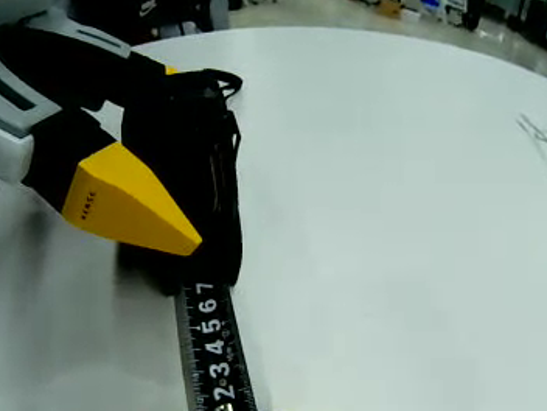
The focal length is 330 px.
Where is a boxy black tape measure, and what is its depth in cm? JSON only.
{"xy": [218, 382], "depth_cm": 11.5}
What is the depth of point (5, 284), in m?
0.17
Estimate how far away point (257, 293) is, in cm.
15.9
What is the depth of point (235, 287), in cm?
16.2
